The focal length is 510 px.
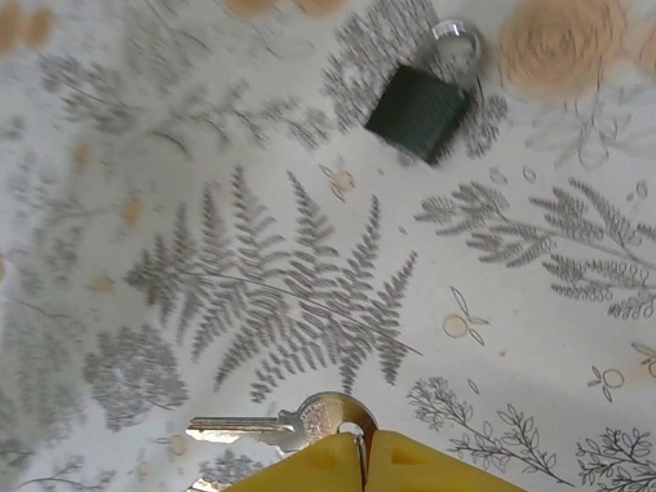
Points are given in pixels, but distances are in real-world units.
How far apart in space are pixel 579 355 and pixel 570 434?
0.025 meters

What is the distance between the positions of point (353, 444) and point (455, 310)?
102mm

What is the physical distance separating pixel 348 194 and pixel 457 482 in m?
0.146

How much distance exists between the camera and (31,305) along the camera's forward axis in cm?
30.5

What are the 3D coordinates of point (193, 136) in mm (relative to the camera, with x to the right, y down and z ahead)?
(-66, -54, 254)

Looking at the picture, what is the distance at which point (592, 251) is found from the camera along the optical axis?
156 millimetres

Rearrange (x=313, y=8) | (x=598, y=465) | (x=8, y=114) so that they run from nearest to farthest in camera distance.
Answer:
(x=598, y=465) < (x=313, y=8) < (x=8, y=114)

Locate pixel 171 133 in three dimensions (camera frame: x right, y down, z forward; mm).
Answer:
(-79, -57, 262)

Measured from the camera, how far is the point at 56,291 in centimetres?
29.5

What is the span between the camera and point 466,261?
0.176m

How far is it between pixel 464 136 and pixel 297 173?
2.85 inches

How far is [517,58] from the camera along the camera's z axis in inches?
6.97

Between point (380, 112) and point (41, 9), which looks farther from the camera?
point (41, 9)

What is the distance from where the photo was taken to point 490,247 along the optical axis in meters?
0.173

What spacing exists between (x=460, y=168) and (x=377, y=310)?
0.200 ft

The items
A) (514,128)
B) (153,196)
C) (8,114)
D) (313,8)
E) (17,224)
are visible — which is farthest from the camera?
(8,114)

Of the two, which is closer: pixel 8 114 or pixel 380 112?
pixel 380 112

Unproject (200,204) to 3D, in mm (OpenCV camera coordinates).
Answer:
(-60, -19, 246)

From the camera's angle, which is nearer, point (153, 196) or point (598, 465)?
point (598, 465)

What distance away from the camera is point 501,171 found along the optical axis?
0.175 metres

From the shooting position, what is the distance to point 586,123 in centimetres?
16.2

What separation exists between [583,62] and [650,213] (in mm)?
56

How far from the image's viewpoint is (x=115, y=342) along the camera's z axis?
26.4 cm
